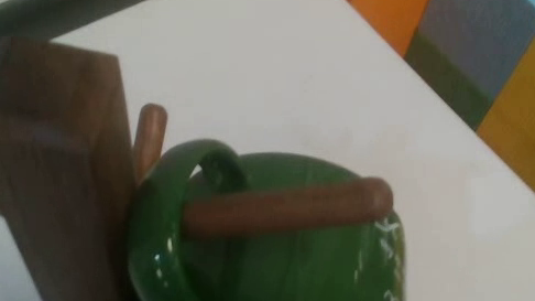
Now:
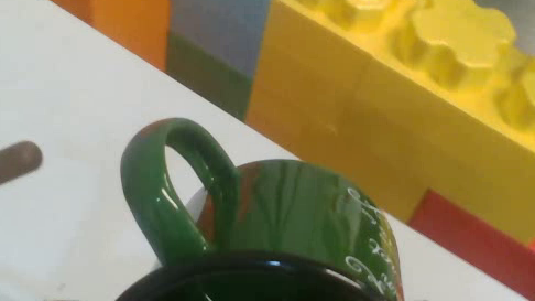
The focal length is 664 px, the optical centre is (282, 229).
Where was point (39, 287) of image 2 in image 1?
hidden
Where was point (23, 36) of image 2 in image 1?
[288, 8]
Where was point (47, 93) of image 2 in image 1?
[298, 73]
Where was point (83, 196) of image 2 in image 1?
hidden
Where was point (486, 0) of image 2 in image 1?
out of view
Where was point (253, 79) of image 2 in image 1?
[494, 100]
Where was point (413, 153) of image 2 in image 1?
out of view
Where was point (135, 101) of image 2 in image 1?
[384, 103]
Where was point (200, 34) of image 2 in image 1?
[450, 40]
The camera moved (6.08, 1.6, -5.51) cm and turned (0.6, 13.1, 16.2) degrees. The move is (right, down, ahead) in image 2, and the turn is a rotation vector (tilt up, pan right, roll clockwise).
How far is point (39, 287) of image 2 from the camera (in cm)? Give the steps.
Match in image 1: hidden, so can't triangulate
Depth by eye ≈ 49.4 cm
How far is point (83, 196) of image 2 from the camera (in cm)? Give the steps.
Match in image 1: hidden, so can't triangulate
Depth by eye ≈ 54.0 cm
